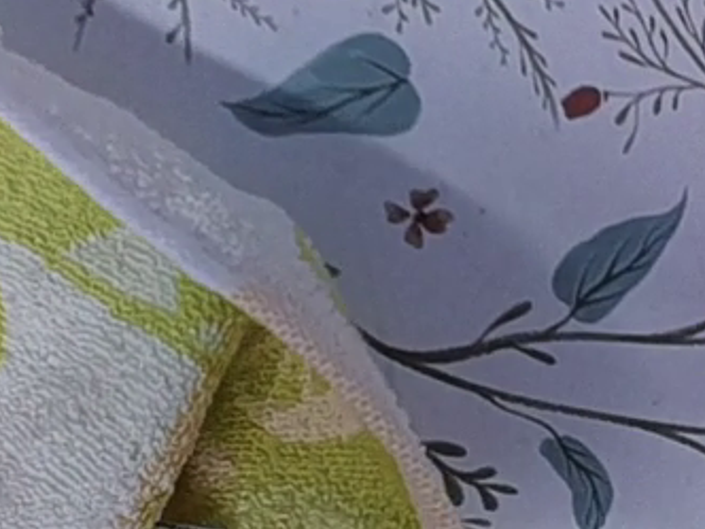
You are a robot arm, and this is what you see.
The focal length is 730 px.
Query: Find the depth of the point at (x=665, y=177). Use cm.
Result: Somewhere near 13 cm.
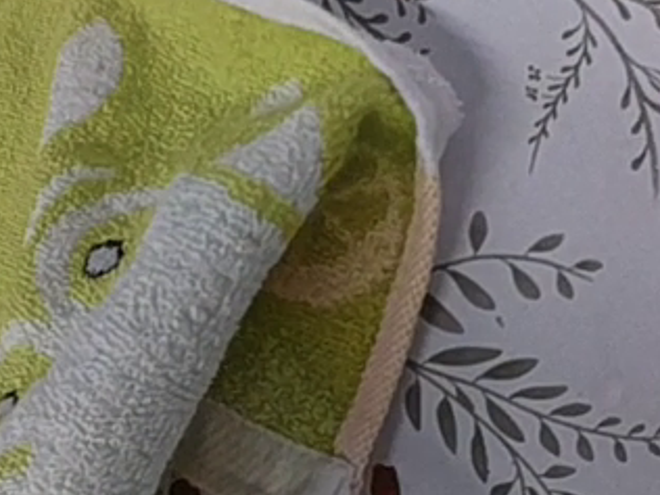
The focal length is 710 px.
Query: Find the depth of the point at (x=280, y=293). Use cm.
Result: Somewhere near 14 cm.
